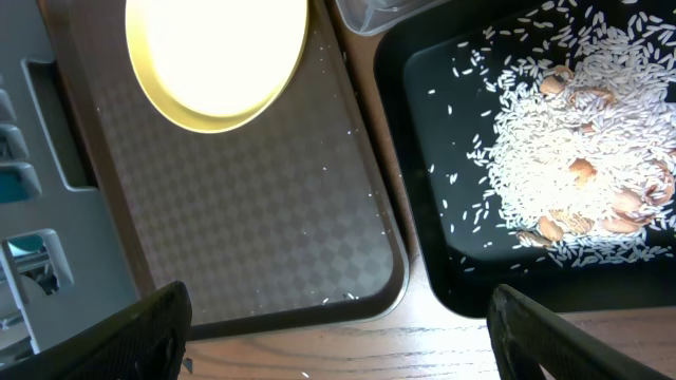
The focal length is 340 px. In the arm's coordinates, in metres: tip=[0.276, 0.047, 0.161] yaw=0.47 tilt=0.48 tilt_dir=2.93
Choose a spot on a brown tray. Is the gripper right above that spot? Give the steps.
Brown tray: at (243, 211)
Where the gripper would land: (419, 214)
Error right in the picture ≈ -0.160 m
Error up in the picture ≈ -0.015 m
Picture right, in the arm's axes = (cos(yaw), sin(yaw)) = (cos(0.47), sin(0.47)) = (0.892, 0.453)
Picture up, in the arm's axes = (-sin(yaw), cos(yaw)) = (-0.453, 0.892)
Move = error right × picture right + error up × picture up = -0.160 × (0.892, 0.453) + (-0.015) × (-0.453, 0.892) = (-0.136, -0.086) m
Goal = tip + move = (0.276, 0.047) + (-0.136, -0.086) = (0.140, -0.039) m
Length of the move = √((-0.136)² + (-0.086)²) = 0.161 m
Lined up (within 0.02 m)? 0.161 ≥ 0.02, so no
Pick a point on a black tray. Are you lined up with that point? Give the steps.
Black tray: at (424, 158)
Where the gripper would land: (419, 214)
Error right in the picture ≈ -0.001 m
Error up in the picture ≈ 0.036 m
Picture right, in the arm's axes = (cos(yaw), sin(yaw)) = (cos(0.47), sin(0.47)) = (0.892, 0.453)
Picture up, in the arm's axes = (-sin(yaw), cos(yaw)) = (-0.453, 0.892)
Move = error right × picture right + error up × picture up = -0.001 × (0.892, 0.453) + 0.036 × (-0.453, 0.892) = (-0.017, 0.032) m
Goal = tip + move = (0.276, 0.047) + (-0.017, 0.032) = (0.259, 0.079) m
Length of the move = √((-0.017)² + 0.032²) = 0.036 m
Lined up (within 0.02 m)? 0.036 ≥ 0.02, so no
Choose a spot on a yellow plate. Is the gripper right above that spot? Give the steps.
Yellow plate: at (217, 53)
Where the gripper would land: (419, 214)
Error right in the picture ≈ -0.180 m
Error up in the picture ≈ 0.124 m
Picture right, in the arm's axes = (cos(yaw), sin(yaw)) = (cos(0.47), sin(0.47)) = (0.892, 0.453)
Picture up, in the arm's axes = (-sin(yaw), cos(yaw)) = (-0.453, 0.892)
Move = error right × picture right + error up × picture up = -0.180 × (0.892, 0.453) + 0.124 × (-0.453, 0.892) = (-0.217, 0.029) m
Goal = tip + move = (0.276, 0.047) + (-0.217, 0.029) = (0.059, 0.076) m
Length of the move = √((-0.217)² + 0.029²) = 0.219 m
Lined up (within 0.02 m)? 0.219 ≥ 0.02, so no
